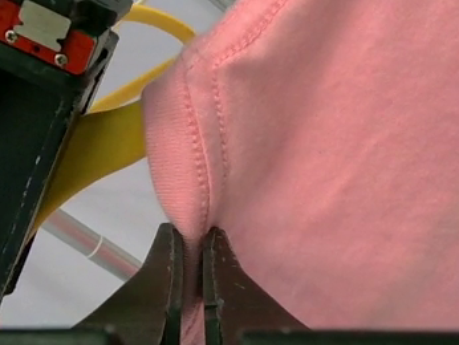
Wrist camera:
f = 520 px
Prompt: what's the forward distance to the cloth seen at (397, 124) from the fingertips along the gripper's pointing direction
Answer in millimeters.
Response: 29

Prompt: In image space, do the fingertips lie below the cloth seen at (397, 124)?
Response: yes

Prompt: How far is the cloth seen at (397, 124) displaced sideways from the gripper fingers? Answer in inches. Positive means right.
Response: 2.3

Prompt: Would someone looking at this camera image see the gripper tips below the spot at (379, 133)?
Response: yes

